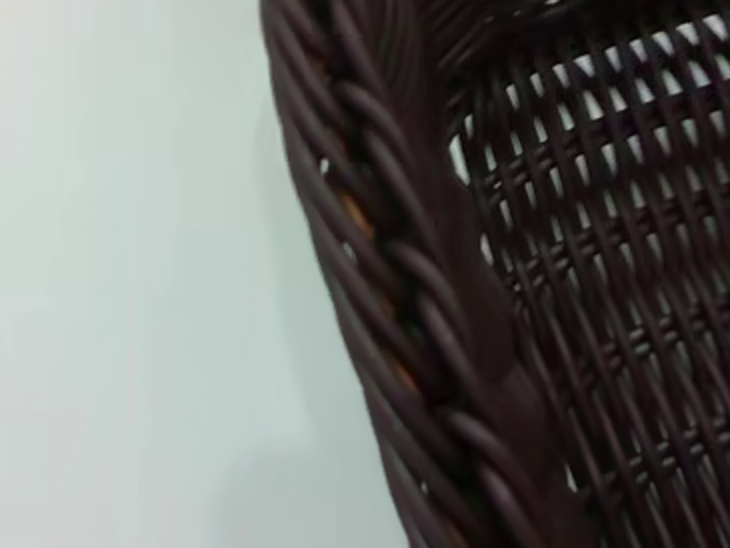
How far into the scene is the surface at x=73, y=465, counting from the camera? Measure in centimeters. Tell me briefly. -> 33 centimeters.
Estimate the real-world distance between the table at x=107, y=283 and the surface at x=245, y=537. Measure in centimeters. Tell me briefly. -> Approximately 8 centimeters.
Check: the table at x=107, y=283 nearer than 60 centimeters to camera? -> yes
What is the Euclidean distance between the surface at x=127, y=393 and the surface at x=279, y=395? Measure in centimeters. Tell me briefly. -> I'd say 4 centimeters.
Guess how far the surface at x=143, y=169 is from the lens. Measure in centimeters. Tell me briefly. -> 35 centimeters from the camera.
Is the surface at x=279, y=395 out past 40 centimeters from the camera? -> no
Camera distance of the surface at x=127, y=393? Measure in centimeters. Tell me briefly. -> Roughly 34 centimeters from the viewpoint.
